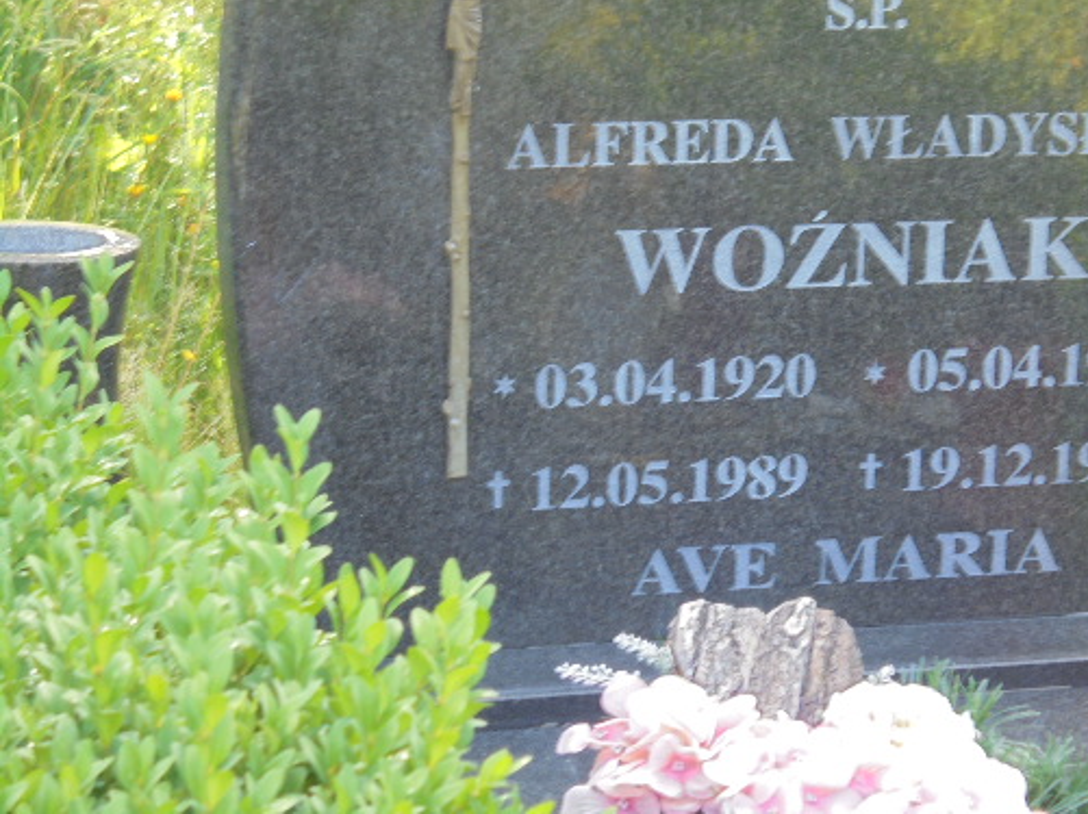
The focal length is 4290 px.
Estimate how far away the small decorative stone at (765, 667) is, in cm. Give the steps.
Edges: (671, 656), (862, 656)
Actual size ≈ 14.4 cm
Size in the image = 862 - 671 = 191 px
Distance from the camera = focal length · actual size / size in the image = 4290 · 14.4 / 191 = 323.4 cm
